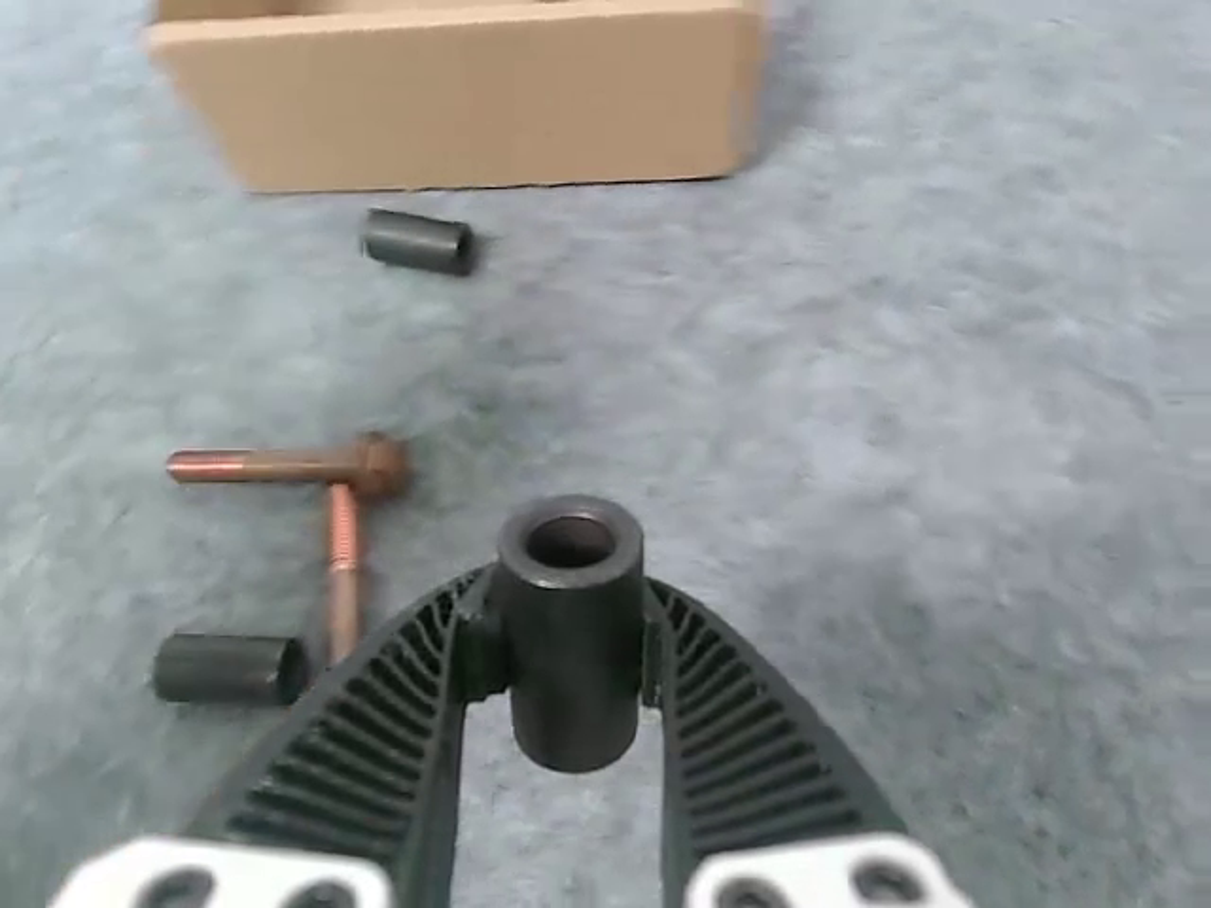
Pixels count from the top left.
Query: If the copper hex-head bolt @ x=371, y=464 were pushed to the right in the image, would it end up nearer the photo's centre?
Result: yes
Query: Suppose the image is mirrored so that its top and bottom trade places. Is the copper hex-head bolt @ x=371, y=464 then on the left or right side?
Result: left
